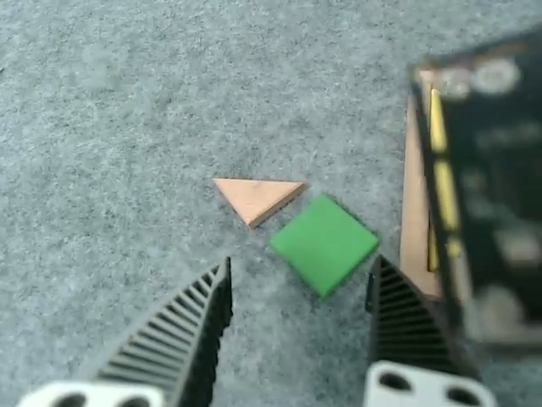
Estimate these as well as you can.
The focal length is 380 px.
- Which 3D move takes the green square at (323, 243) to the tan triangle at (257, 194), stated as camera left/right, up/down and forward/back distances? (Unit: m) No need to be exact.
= 0.03 to the left, 0.02 up, 0.02 forward
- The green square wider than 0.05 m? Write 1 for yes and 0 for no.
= 0
